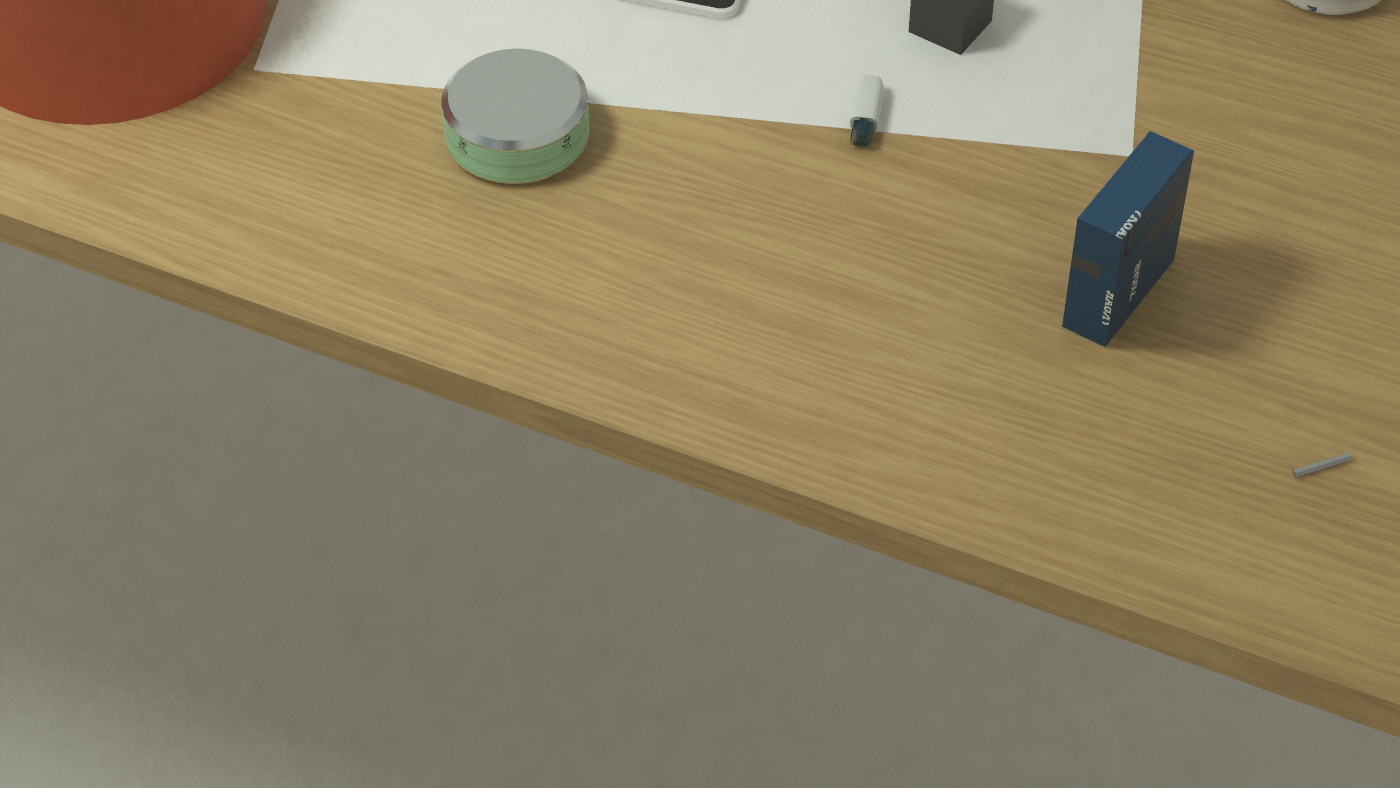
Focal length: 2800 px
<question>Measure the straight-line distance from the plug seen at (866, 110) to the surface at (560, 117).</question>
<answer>about 0.18 metres</answer>
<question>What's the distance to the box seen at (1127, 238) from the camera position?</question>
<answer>about 1.48 metres</answer>
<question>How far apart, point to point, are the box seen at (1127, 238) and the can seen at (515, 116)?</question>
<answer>about 0.36 metres</answer>
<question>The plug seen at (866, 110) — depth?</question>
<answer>about 1.64 metres</answer>
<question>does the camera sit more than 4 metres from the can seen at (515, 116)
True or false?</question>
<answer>false</answer>
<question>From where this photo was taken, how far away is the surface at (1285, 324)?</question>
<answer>about 1.55 metres</answer>
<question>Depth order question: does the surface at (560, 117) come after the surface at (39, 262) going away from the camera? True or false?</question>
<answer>false</answer>
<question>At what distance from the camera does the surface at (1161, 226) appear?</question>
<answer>about 1.53 metres</answer>
